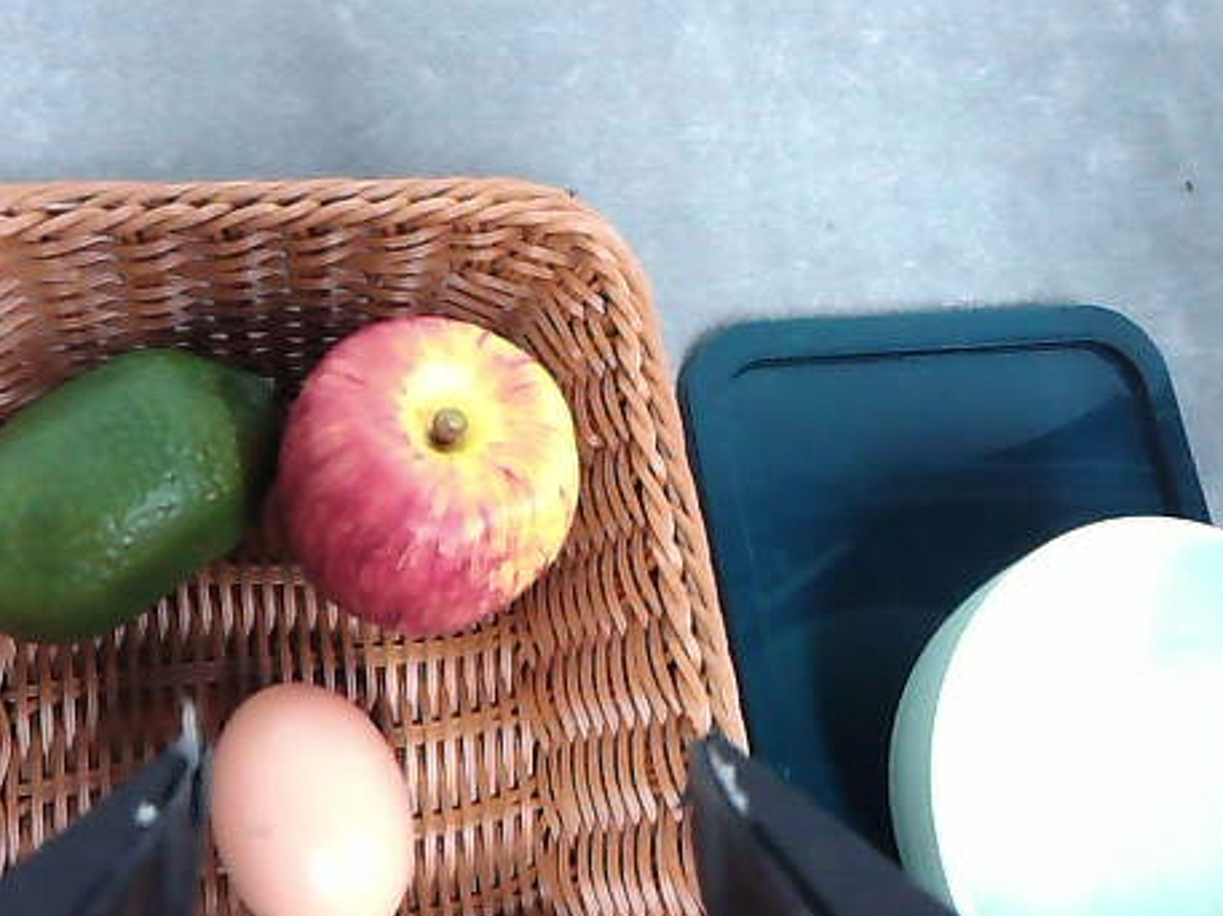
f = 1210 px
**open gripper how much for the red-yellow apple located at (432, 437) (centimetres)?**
6.6 cm

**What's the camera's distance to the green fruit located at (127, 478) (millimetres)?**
262 mm

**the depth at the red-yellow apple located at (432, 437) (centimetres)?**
26.8 cm

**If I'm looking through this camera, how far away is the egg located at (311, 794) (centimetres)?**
26.4 cm

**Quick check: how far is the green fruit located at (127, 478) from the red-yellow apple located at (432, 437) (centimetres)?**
6.6 cm

